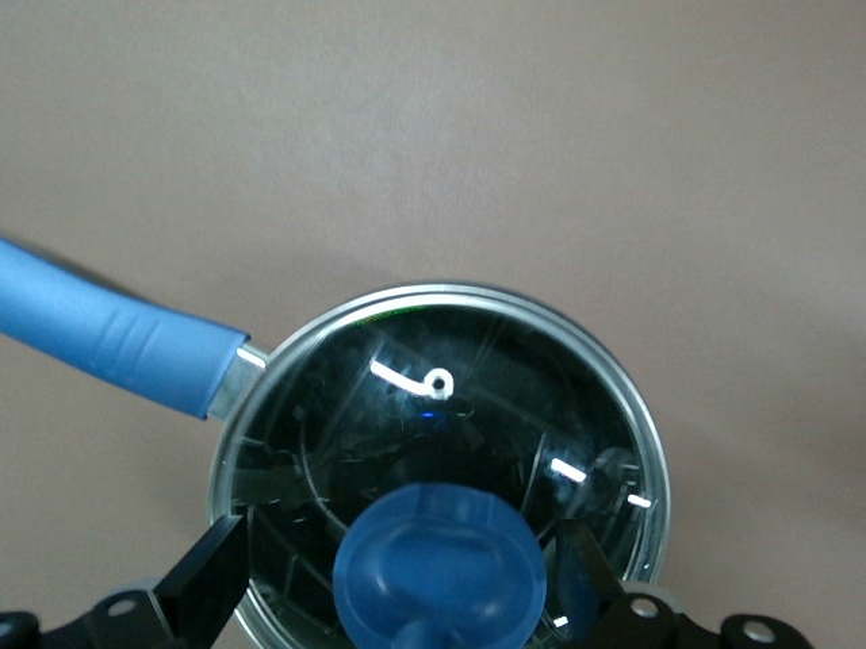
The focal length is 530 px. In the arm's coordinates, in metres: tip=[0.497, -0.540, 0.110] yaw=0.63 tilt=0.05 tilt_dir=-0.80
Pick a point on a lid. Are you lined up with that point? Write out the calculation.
Lid: at (458, 384)
Going straight down, the gripper lands at: (404, 528)
Error right in the image ≈ 0.018 m
Error up in the image ≈ 0.039 m
Image right, in the arm's axes = (cos(yaw), sin(yaw)) = (cos(0.63), sin(0.63)) = (0.808, 0.589)
Image up, in the arm's axes = (-sin(yaw), cos(yaw)) = (-0.589, 0.808)
Move = error right × image right + error up × image up = 0.018 × (0.808, 0.589) + 0.039 × (-0.589, 0.808) = (-0.008, 0.042) m
New position = tip + move = (0.497, -0.540) + (-0.008, 0.042) = (0.489, -0.498) m
Distance to move = √((-0.008)² + 0.042²) = 0.043 m
Lined up (within 0.02 m)? 0.043 ≥ 0.02, so no
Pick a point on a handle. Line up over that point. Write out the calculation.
Handle: at (169, 357)
Going straight down, the gripper lands at: (404, 528)
Error right in the image ≈ -0.087 m
Error up in the image ≈ 0.050 m
Image right, in the arm's axes = (cos(yaw), sin(yaw)) = (cos(0.63), sin(0.63)) = (0.808, 0.589)
Image up, in the arm's axes = (-sin(yaw), cos(yaw)) = (-0.589, 0.808)
Move = error right × image right + error up × image up = -0.087 × (0.808, 0.589) + 0.050 × (-0.589, 0.808) = (-0.100, -0.011) m
New position = tip + move = (0.497, -0.540) + (-0.100, -0.011) = (0.397, -0.551) m
Distance to move = √((-0.100)² + (-0.011)²) = 0.101 m
Lined up already (within 0.02 m)? 0.101 ≥ 0.02, so no
